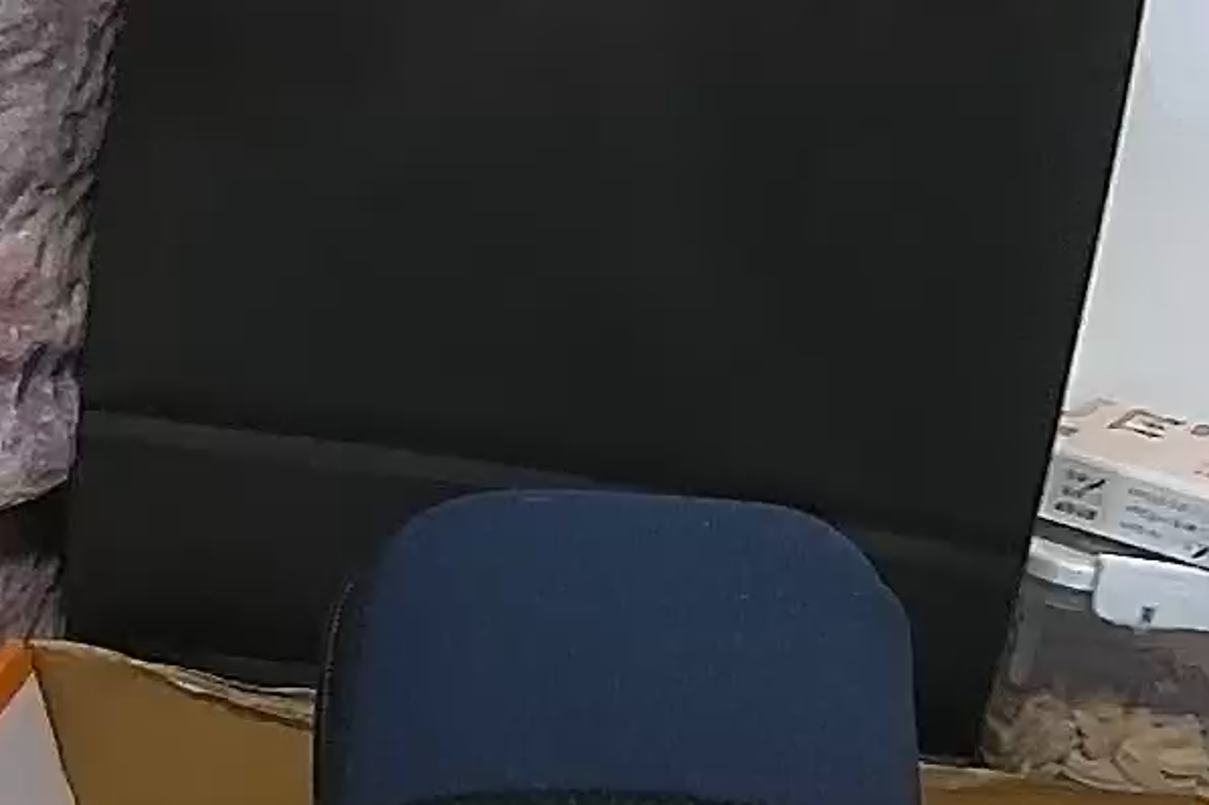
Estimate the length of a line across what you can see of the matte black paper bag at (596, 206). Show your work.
Physical size: about 24.5 cm
Edges: (109, 128), (1085, 286)
Apparent size = sqrt((1085 - 109)^2 + (286 - 128)^2) = 989 px
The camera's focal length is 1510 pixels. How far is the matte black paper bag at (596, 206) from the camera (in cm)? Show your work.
Distance = focal length * physical size / apparent size = 1510 * 24.5 / 989 = 37.4 cm
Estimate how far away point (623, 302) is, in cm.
36.8
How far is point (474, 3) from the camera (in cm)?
34.6
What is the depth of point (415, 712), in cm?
14.9
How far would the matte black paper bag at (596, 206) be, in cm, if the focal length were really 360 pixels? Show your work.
Distance = focal length * physical size / apparent size = 360 * 24.5 / 989 = 8.9 cm
